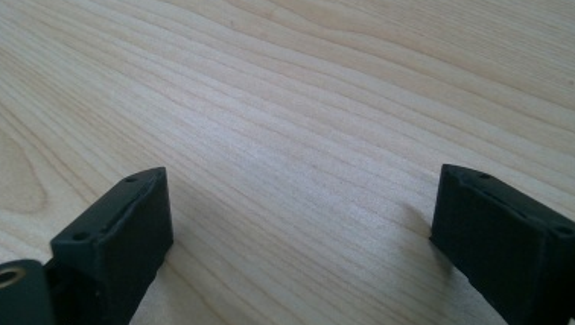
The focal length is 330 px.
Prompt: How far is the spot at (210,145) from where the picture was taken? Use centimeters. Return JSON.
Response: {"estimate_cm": 11.7}

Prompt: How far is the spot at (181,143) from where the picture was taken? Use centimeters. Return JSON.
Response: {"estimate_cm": 11.7}

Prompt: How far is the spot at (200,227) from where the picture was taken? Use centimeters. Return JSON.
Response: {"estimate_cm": 10.3}

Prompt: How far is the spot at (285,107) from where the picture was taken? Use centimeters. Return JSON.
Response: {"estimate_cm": 12.6}

